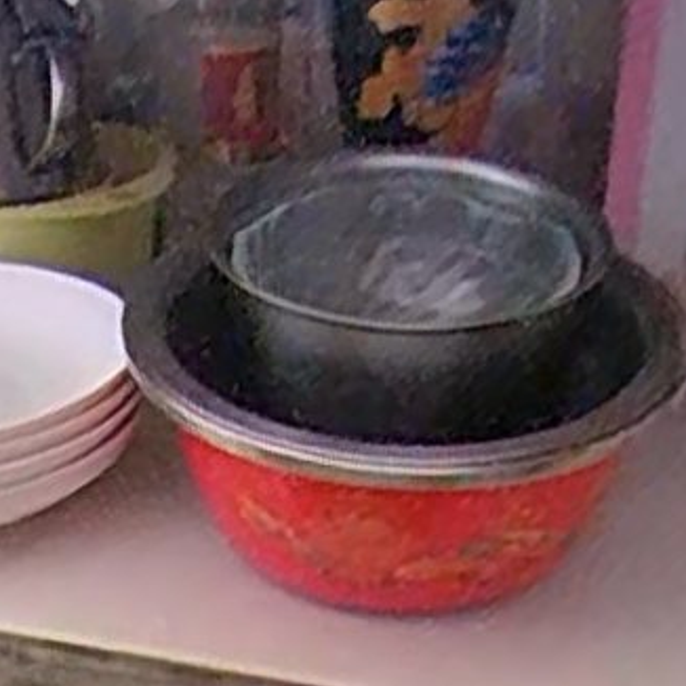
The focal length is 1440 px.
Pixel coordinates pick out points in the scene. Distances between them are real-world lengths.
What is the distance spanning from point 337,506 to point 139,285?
10.8 cm

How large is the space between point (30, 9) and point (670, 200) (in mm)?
388

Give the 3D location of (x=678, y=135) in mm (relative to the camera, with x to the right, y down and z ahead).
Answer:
(166, -102, 739)

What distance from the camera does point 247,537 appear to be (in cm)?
48.5

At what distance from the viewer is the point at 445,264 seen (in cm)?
53.6

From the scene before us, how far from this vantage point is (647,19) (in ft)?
2.405

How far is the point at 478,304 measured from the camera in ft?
1.702

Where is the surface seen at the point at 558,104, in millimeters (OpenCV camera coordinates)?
(110, -122, 762)

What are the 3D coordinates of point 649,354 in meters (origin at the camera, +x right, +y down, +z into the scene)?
(0.104, 0.004, 0.502)

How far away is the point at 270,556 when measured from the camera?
486 millimetres

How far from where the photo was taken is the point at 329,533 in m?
0.466

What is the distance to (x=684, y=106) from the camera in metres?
0.739

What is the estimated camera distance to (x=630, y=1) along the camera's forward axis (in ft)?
2.419

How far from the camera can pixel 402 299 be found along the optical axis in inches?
21.23

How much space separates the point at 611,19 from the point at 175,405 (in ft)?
1.270
